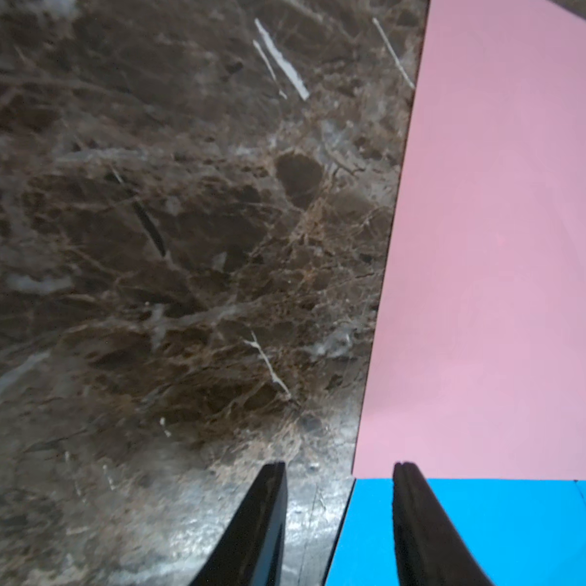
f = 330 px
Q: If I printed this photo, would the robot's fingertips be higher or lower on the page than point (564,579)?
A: Higher.
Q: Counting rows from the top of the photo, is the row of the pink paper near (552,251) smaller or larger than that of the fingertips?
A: Smaller.
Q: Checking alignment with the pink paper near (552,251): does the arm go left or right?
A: Right.
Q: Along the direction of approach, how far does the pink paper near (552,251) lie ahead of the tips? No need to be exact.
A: 3 in.
